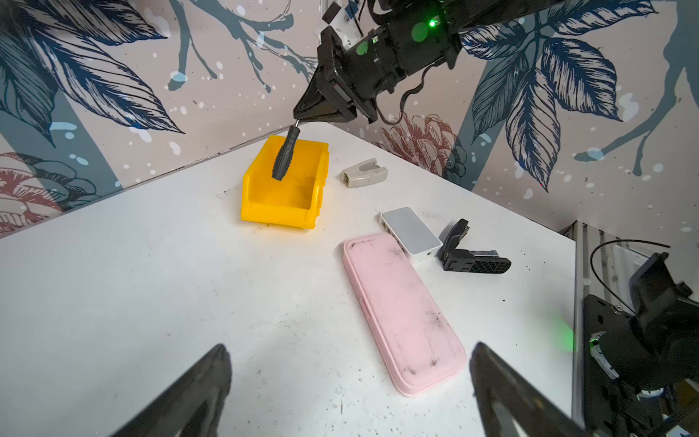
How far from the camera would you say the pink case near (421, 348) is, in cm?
28.0 cm
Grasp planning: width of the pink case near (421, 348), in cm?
9.1 cm
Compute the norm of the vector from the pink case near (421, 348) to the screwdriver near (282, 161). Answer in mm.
279 mm
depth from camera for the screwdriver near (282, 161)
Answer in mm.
338 mm
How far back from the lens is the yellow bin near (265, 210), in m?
0.396 m
